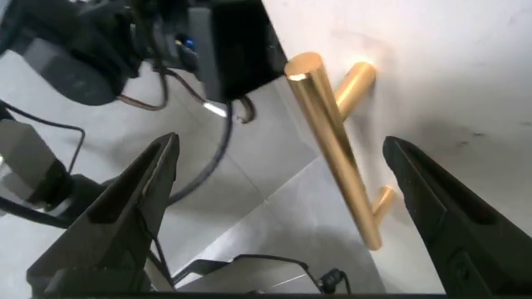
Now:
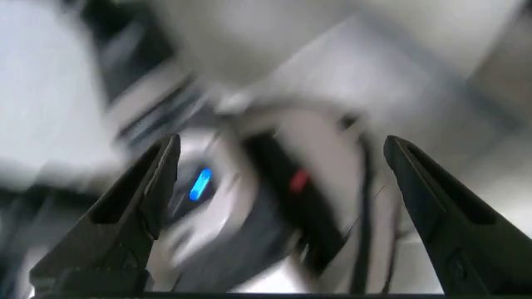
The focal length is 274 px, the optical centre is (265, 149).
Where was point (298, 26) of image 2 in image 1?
[261, 179]
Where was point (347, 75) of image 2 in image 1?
[317, 222]
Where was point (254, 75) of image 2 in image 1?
[227, 226]
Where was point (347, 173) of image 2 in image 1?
out of view
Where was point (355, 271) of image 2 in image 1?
out of view
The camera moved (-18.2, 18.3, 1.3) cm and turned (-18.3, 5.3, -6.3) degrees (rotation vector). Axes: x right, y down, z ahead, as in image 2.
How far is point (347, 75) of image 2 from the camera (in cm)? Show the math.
Same point in image 1: (317, 222)
Lens distortion: small
With the camera's turn undone = (317, 222) rotated by (18.3, -5.3, 6.3) degrees = (286, 136)
Parallax in x = 286 − 347 = -61 px
Pixels from centre = 286 − 265 = 21 px
Depth = (focal length × move right − pixels from centre × move ahead) / parallax = (274 × (-18.2) − 21 × 1.3) / (-61) = (-4986.8 − 27.3) / (-61) = -5014.1 / (-61) = 82.2 cm
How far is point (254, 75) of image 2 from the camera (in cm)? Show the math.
Same point in image 1: (227, 226)
Lens distortion: small
With the camera's turn undone = (227, 226) rotated by (18.3, -5.3, 6.3) degrees = (199, 131)
Parallax in y = 131 − 75 = 56 px
Pixels from centre = 131 − 149 = -18 px
Depth = (focal length × move down − pixels from centre × move ahead) / parallax = (274 × 18.3 − (-18) × 1.3) / 56 = (5014.2 − (-23.4)) / 56 = 5037.6 / 56 = 90.0 cm
